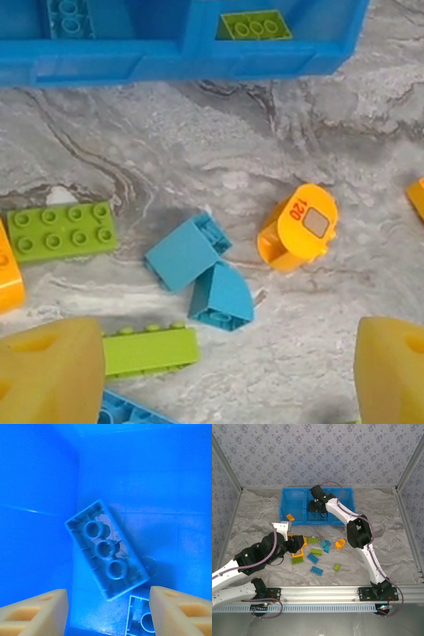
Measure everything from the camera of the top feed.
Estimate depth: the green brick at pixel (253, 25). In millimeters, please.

Roughly 496 mm from the viewpoint.

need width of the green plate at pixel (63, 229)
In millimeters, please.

Looks like 33 mm.

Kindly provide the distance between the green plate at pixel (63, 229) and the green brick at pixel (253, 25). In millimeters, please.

It comes to 247 mm.

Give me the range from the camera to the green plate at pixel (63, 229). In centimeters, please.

34.8 cm or so.

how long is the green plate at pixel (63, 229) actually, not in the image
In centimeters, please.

Around 6.4 cm long.

